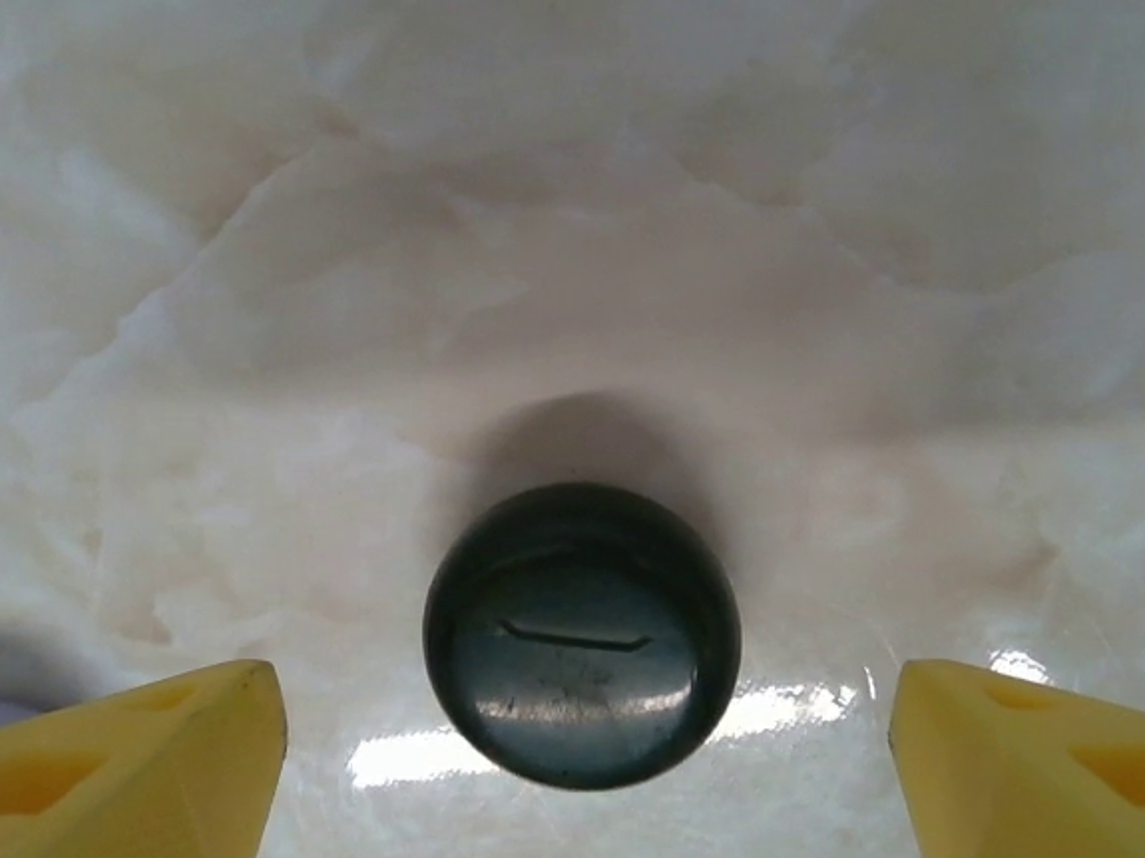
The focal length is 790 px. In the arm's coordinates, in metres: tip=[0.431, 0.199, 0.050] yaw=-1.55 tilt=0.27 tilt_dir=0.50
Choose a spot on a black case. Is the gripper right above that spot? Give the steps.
Black case: at (582, 632)
Going straight down, the gripper lands at: (604, 623)
Error right in the picture ≈ -0.003 m
Error up in the picture ≈ -0.001 m
Picture right, in the arm's axes = (cos(yaw), sin(yaw)) = (cos(-1.55), sin(-1.55)) = (0.021, -1.000)
Picture up, in the arm's axes = (-sin(yaw), cos(yaw)) = (1.000, 0.021)
Move = error right * picture right + error up * picture up = -0.003 * (0.021, -1.000) + (-0.001) * (1.000, 0.021) = (-0.001, 0.003) m
New position = tip + move = (0.431, 0.199) + (-0.001, 0.003) = (0.430, 0.202) m
Length of the move = sqrt((-0.001)^2 + 0.003^2) = 0.003 m
Lined up (within 0.02 m)? 0.003 < 0.02, so yes
